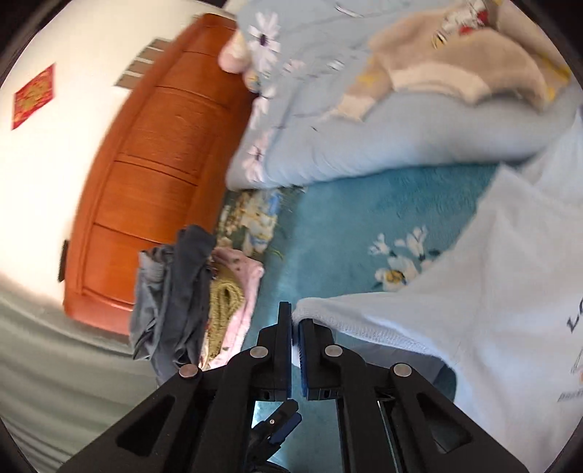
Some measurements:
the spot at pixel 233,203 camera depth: 774 millimeters
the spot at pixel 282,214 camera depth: 497 millimeters
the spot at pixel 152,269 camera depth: 386 millimeters
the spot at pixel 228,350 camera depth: 484 millimeters
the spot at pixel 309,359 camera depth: 80 millimeters
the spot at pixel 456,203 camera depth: 203 millimeters
